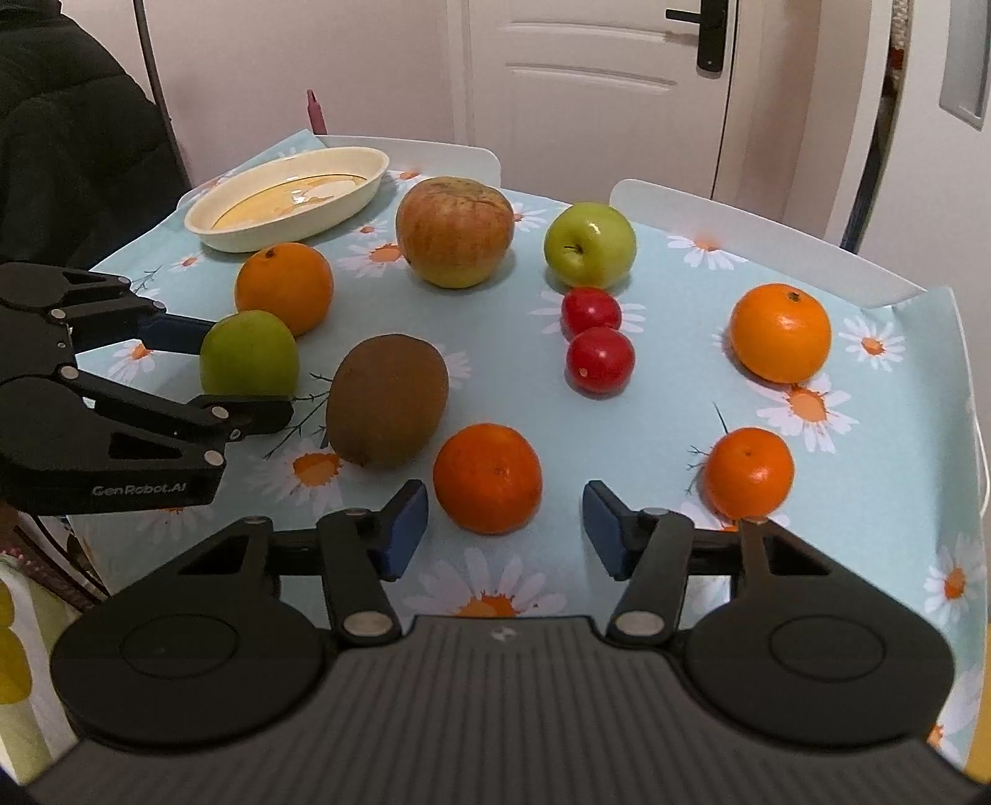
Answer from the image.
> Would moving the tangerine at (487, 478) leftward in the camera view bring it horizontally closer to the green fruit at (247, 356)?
yes
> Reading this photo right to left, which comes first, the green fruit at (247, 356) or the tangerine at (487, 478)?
the tangerine
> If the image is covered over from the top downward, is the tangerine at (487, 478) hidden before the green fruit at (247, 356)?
no
